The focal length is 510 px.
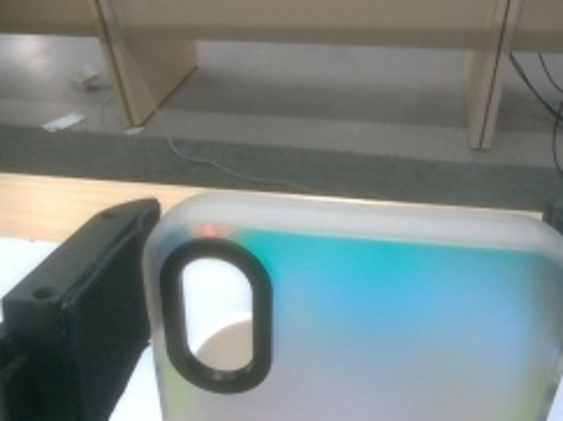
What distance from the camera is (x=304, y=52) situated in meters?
2.245

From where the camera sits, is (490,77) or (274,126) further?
(274,126)

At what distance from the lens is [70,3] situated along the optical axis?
61.06 inches

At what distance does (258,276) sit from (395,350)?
26 mm

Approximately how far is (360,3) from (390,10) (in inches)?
3.44

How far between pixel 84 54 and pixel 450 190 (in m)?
1.850

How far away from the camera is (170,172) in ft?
5.115

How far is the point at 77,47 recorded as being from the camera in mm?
2468

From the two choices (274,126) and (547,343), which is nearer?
(547,343)

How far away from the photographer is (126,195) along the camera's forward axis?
0.414 m

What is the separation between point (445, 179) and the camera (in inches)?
56.60

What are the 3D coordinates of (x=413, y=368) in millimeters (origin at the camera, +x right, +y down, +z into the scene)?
(22, 27, 85)

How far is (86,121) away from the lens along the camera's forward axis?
1.857m

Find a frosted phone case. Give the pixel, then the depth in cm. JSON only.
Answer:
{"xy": [392, 343], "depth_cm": 8.4}

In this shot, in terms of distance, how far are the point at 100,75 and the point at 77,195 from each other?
196.2 centimetres

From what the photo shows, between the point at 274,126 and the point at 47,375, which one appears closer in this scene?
the point at 47,375

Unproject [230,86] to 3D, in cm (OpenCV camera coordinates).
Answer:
(-20.2, -49.8, 201.5)

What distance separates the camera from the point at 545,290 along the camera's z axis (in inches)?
3.02
